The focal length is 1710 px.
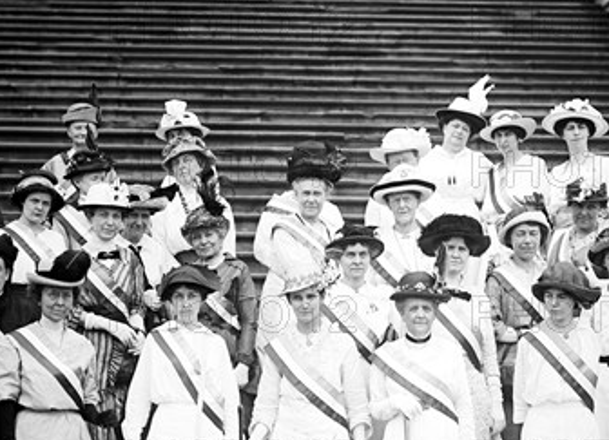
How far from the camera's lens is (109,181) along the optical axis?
10.8m

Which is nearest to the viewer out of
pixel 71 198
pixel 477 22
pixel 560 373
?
pixel 560 373

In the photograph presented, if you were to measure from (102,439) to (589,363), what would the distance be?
8.63ft

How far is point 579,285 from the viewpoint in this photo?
9.13 metres

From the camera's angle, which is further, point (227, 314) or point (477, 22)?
point (477, 22)

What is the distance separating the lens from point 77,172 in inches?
418

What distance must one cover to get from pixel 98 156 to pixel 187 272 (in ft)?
6.86

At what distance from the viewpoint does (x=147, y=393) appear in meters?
8.94

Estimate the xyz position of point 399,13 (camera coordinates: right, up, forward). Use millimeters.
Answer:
(1070, 2324, 19354)

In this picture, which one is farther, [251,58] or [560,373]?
[251,58]

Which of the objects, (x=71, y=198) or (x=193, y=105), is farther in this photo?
(x=193, y=105)

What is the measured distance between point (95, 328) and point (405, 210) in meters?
1.97

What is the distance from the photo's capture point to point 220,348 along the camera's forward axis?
901cm

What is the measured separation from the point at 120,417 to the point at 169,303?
70 cm

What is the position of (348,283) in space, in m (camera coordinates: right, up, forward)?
(0.25, -0.36, 9.61)

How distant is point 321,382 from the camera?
8.93 m

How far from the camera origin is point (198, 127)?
37.4 feet

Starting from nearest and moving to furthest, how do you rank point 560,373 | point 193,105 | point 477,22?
point 560,373 < point 193,105 < point 477,22

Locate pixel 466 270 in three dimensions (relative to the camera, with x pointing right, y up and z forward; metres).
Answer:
(0.94, -0.29, 9.95)

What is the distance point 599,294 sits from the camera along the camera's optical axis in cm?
924

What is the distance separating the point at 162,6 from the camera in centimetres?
1919

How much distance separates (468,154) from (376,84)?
5801 mm

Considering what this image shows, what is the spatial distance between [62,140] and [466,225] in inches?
256
